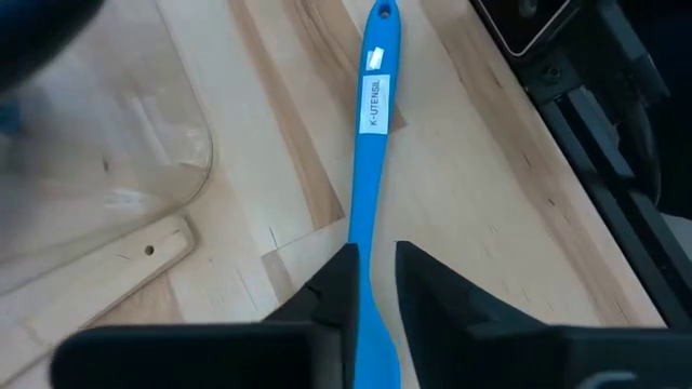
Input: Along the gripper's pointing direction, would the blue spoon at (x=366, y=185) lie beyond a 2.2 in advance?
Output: no
